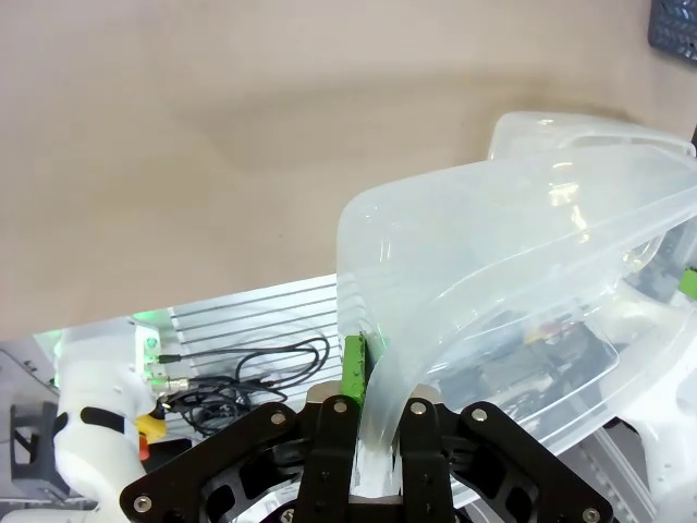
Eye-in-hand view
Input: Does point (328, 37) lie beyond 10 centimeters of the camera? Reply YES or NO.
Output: YES
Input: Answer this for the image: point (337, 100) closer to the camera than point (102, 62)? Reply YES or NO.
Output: NO
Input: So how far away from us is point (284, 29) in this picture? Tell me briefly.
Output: Around 26.7 centimeters.
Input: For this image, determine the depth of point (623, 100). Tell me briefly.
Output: 36.0 centimeters, roughly.
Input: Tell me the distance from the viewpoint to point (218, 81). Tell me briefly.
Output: 27.0 centimeters.
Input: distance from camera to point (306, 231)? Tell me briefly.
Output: That's 39.4 centimeters.
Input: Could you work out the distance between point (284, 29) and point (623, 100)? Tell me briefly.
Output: Around 39.9 centimeters.
